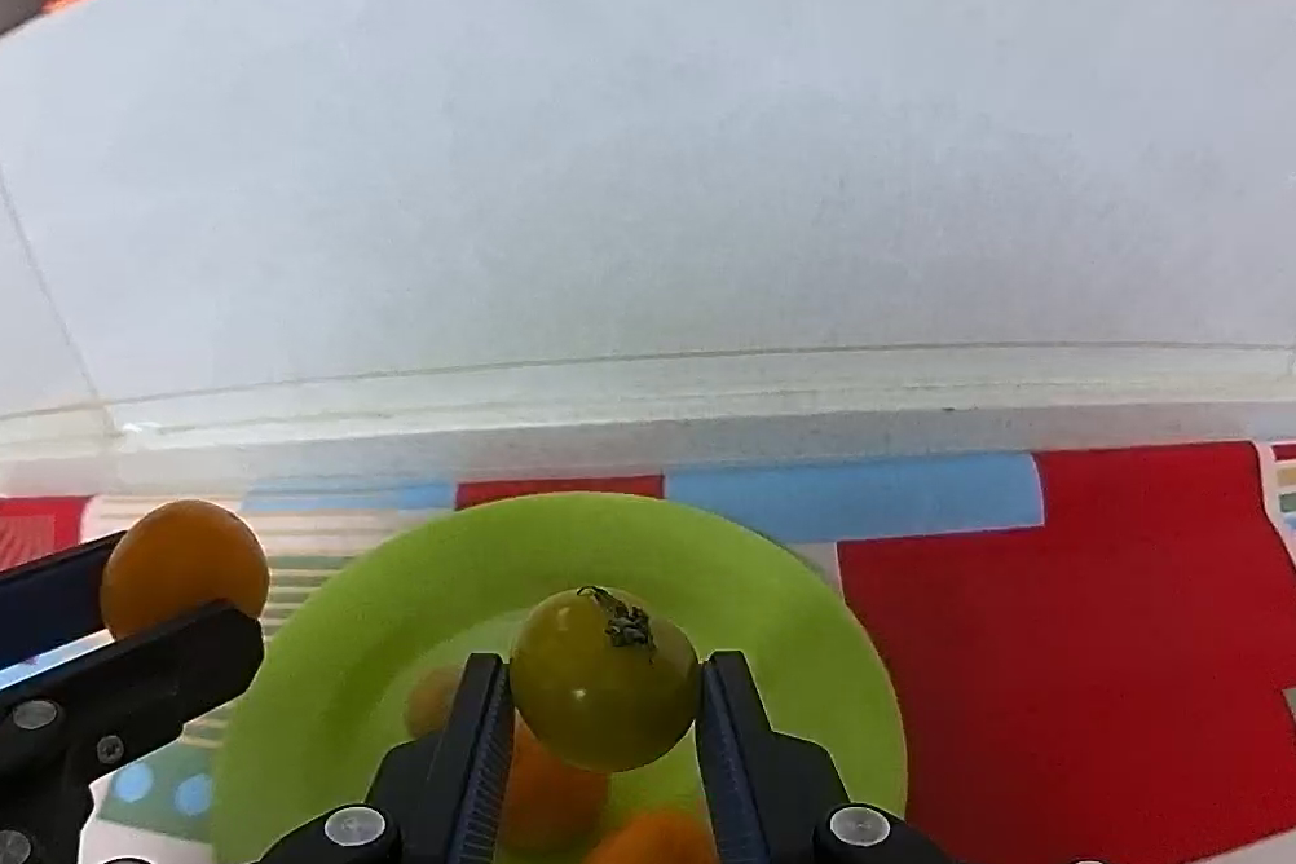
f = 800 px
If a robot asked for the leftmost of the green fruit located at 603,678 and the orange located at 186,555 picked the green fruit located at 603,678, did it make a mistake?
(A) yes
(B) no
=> A
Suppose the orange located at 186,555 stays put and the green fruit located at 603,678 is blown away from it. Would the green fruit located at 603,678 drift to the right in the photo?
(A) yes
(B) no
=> A
